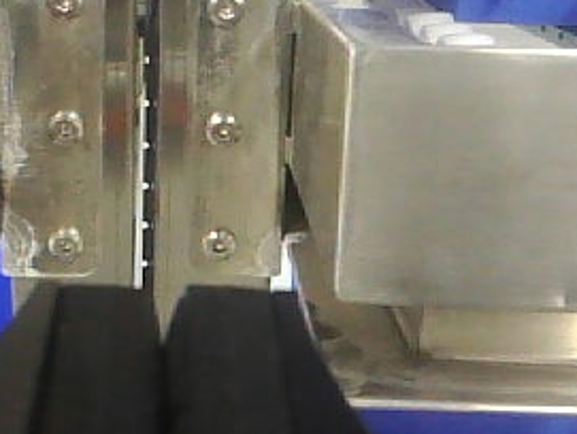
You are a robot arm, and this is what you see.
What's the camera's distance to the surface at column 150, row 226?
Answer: 40 centimeters
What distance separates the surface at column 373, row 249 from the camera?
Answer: 27 centimeters
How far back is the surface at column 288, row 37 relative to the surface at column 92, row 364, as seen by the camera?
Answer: 27 centimeters
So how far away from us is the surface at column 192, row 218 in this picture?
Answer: 39 centimeters
